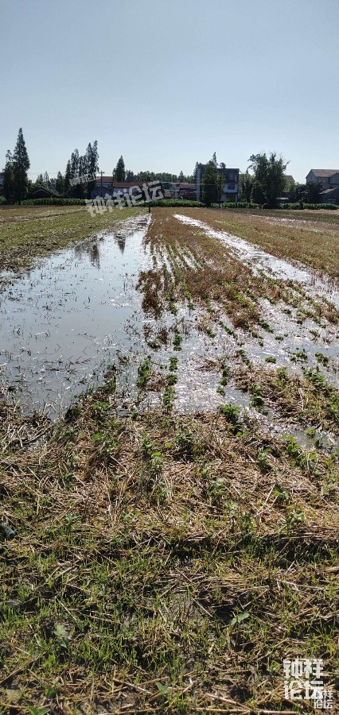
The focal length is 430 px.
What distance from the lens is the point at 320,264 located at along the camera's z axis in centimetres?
1612

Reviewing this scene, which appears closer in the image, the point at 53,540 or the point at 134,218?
the point at 53,540

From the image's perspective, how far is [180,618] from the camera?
94.3 inches

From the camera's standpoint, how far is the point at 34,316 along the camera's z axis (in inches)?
346

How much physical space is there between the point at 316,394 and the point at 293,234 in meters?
24.4

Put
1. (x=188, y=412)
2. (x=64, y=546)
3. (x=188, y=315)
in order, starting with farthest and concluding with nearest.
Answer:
1. (x=188, y=315)
2. (x=188, y=412)
3. (x=64, y=546)

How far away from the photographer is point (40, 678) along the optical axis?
207 cm

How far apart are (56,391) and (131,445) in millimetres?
1665

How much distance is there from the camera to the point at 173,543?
295 centimetres

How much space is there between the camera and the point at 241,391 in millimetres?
5512

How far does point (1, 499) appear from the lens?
11.1 ft

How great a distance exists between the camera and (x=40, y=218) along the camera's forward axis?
1448 inches

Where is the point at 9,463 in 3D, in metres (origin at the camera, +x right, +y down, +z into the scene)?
(-1.41, 0.93, 3.75)

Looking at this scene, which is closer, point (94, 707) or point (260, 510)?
point (94, 707)

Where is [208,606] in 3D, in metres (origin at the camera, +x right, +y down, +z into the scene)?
(0.23, 1.45, 2.49)

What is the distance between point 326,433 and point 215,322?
174 inches

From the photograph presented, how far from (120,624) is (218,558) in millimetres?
767

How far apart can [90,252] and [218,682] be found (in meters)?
18.6

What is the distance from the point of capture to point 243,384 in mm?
5688

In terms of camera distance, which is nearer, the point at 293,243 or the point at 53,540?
the point at 53,540

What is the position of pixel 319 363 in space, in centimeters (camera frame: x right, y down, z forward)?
(227, 9, 648)

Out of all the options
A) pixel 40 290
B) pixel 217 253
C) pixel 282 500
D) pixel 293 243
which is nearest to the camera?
pixel 282 500

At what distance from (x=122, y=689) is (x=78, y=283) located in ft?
37.6
